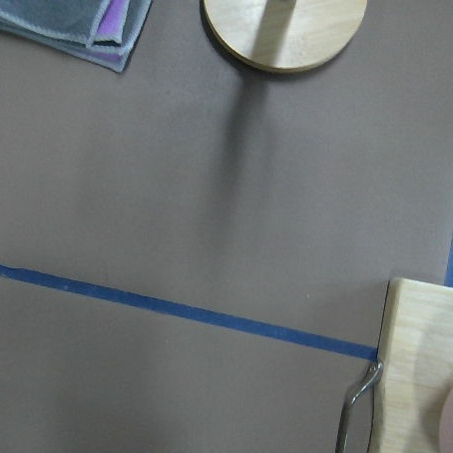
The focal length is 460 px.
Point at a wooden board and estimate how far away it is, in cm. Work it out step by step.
Position in the image: (276, 35)
Edges: (217, 36), (352, 36)
Span in pixels = 352 - 217 = 135 px
Physical span ~ 10.6 cm
Distance = focal length * physical span / span in pixels = 460 * 10.6 / 135 = 36.1 cm
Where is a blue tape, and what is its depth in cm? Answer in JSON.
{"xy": [30, 276], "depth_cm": 35.8}
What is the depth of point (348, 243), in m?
0.358
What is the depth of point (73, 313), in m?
0.355
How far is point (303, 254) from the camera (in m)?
0.357
